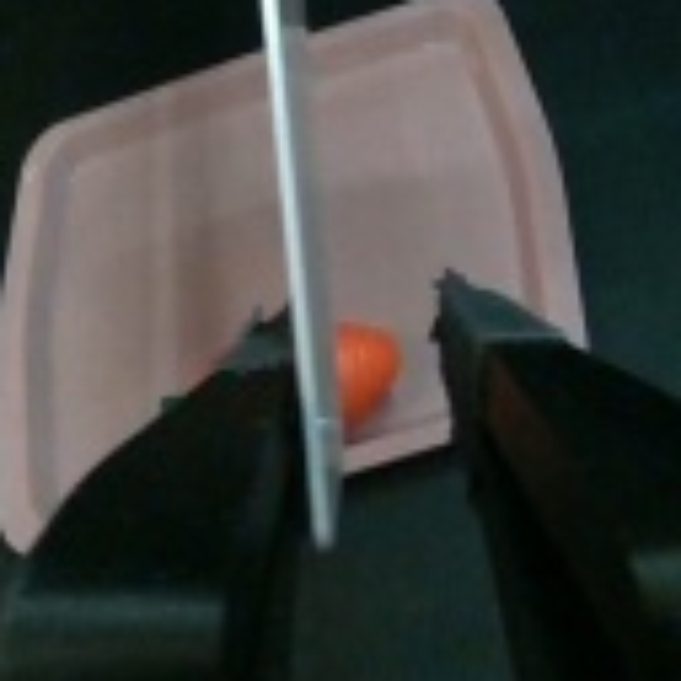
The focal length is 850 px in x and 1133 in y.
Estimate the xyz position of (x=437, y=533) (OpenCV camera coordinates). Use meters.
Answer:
(0.033, 0.048, 0.291)

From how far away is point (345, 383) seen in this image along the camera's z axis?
29.0 cm

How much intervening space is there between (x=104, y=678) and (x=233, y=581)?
1.2 cm

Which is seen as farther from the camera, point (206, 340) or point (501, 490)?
point (206, 340)

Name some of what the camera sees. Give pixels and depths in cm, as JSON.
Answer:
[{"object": "pink board", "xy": [136, 265], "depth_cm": 35.9}]

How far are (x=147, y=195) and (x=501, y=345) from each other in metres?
0.281

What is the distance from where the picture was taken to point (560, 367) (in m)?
0.108

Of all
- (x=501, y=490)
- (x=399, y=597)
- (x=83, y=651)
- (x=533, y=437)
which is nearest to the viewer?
(x=83, y=651)

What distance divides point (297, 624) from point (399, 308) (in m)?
0.094

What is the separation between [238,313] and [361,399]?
7.0cm

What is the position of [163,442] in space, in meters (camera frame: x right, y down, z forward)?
(-0.020, 0.008, 0.096)

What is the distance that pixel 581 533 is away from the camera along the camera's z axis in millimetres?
87

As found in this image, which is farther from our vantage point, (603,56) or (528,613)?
(603,56)

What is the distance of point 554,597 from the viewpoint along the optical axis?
113mm

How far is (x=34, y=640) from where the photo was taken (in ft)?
0.240

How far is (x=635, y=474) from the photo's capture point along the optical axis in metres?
0.086

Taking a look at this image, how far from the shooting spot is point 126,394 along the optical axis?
0.337 meters

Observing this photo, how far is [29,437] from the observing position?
33.3cm
